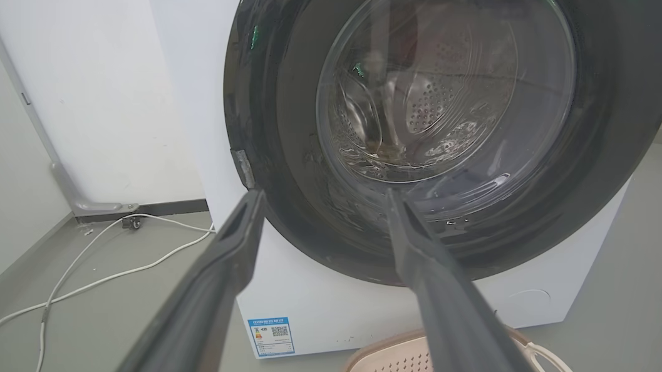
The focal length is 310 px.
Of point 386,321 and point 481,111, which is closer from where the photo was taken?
point 481,111

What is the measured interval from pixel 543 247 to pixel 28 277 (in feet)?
4.378

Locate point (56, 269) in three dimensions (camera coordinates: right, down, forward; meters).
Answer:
(-0.857, 0.262, 0.932)

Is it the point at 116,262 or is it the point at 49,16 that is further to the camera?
the point at 116,262

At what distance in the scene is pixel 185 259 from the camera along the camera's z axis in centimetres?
92.6

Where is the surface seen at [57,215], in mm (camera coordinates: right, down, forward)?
(-921, 101, 1007)

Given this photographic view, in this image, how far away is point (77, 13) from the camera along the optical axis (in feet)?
2.537

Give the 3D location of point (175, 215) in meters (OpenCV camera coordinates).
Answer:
(-0.584, 0.109, 1.146)

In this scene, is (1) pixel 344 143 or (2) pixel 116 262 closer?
(1) pixel 344 143

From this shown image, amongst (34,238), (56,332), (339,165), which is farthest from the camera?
(34,238)

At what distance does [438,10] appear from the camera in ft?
1.093

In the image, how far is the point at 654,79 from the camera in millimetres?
310

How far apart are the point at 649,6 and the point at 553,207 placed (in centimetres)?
24.3

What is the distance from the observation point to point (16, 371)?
0.642 meters

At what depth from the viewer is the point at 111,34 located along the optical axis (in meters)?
0.810

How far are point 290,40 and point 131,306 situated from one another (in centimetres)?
82.5

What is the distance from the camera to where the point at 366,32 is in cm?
33.8

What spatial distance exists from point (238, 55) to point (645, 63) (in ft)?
1.397

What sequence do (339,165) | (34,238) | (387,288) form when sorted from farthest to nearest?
(34,238)
(387,288)
(339,165)

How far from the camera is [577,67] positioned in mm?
332

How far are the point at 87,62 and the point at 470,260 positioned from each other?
108.5cm

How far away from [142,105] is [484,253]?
0.999 meters

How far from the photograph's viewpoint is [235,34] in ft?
0.951
